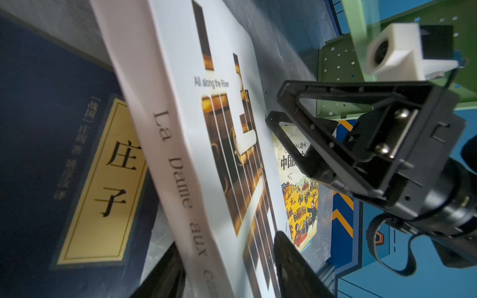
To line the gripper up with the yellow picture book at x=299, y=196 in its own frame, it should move 5.1 in right and 5.6 in down.
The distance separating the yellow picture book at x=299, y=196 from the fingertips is 10.7 in.
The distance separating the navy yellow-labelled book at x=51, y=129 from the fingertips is 4.4 in.
